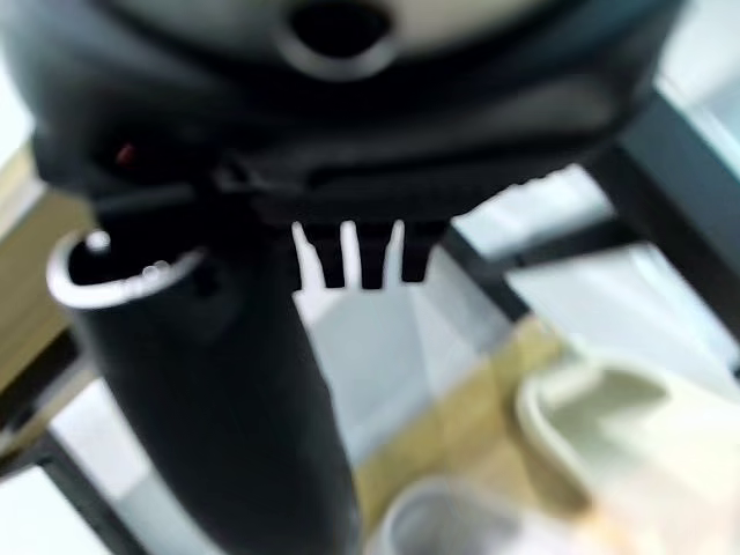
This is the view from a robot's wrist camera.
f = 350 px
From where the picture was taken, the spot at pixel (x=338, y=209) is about 2.6in away.
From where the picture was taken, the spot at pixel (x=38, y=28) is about 1.4in away.
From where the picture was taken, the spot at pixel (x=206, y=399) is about 2.5in away.
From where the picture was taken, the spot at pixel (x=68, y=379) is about 9.9in away.
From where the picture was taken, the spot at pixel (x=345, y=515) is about 3.9in away.
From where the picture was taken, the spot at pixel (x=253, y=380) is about 2.6in away.
